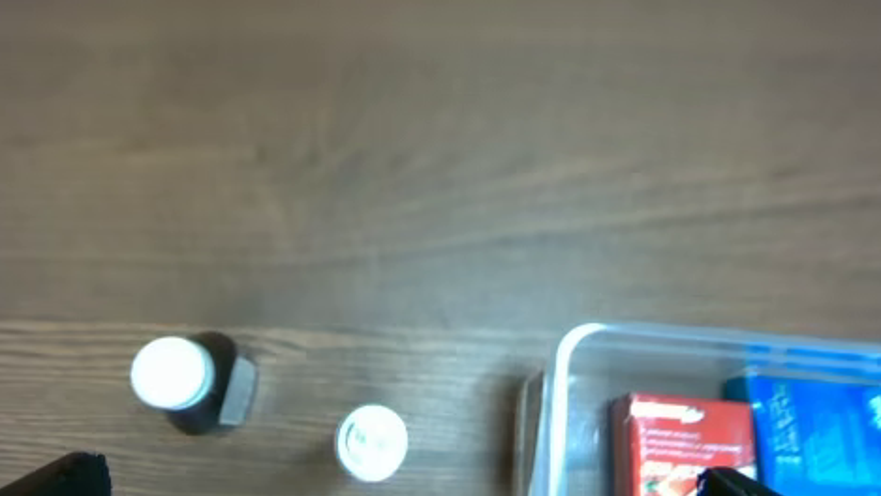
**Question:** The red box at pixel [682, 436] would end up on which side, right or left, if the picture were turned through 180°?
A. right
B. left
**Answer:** B.

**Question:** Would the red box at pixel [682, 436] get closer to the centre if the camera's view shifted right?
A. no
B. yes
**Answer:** B.

